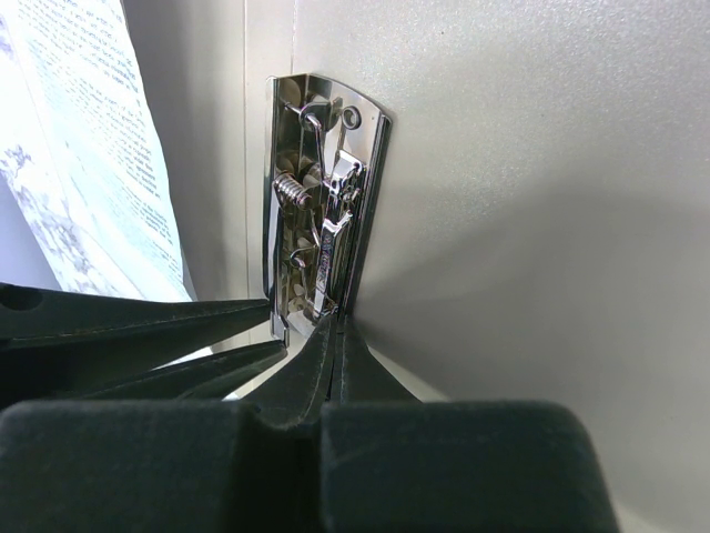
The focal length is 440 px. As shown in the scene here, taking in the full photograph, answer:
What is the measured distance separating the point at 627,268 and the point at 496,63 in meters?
0.046

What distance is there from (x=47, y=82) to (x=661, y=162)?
0.316 meters

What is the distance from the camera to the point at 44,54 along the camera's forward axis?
0.792 ft

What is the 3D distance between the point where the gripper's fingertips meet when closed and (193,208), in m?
0.094

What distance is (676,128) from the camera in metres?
0.067

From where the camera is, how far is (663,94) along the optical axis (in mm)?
67

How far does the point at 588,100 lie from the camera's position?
0.242ft

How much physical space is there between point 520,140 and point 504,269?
1.15 inches

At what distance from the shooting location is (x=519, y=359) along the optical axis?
107 millimetres

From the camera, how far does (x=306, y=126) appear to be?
0.389 feet

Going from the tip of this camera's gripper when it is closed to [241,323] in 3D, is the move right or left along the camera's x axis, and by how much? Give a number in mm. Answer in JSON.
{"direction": "left", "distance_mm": 37}

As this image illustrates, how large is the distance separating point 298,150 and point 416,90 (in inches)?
1.65

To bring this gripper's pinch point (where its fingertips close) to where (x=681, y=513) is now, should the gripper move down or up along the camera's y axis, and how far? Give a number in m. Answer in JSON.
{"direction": "down", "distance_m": 0.034}

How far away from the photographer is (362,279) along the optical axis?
13.5cm

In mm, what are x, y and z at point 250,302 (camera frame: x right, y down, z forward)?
(-40, 12, 161)

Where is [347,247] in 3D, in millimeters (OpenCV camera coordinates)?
(-3, -6, 128)

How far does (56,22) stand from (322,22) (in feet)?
0.611

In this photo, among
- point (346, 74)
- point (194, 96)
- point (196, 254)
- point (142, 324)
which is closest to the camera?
point (346, 74)

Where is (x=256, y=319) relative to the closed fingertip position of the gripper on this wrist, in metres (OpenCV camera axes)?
(-0.032, -0.001, 0.015)

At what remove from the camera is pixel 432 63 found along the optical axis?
90 mm

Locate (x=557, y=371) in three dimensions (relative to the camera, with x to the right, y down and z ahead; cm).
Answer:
(4.7, 2.4, 10.1)

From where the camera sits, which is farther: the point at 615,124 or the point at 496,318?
the point at 496,318

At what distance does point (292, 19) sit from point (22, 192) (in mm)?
494

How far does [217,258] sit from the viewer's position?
19.9cm

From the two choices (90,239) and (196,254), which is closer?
(196,254)

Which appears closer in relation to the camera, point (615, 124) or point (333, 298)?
point (615, 124)

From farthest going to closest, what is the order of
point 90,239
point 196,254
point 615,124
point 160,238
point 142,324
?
point 90,239 > point 160,238 > point 196,254 > point 142,324 > point 615,124
